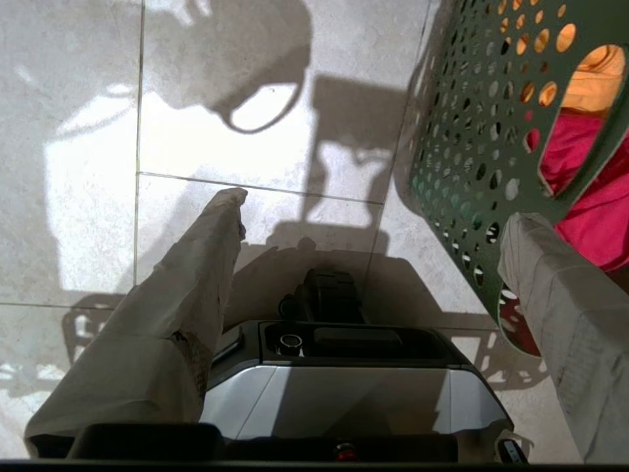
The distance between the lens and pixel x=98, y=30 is 53.0 cm.
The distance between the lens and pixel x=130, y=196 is 59.7 cm.
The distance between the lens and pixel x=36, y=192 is 57.1 cm.
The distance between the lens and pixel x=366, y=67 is 60.7 cm.
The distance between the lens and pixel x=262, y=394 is 40.8 cm.
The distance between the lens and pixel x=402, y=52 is 60.9 cm.
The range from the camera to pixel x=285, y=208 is 64.4 cm.
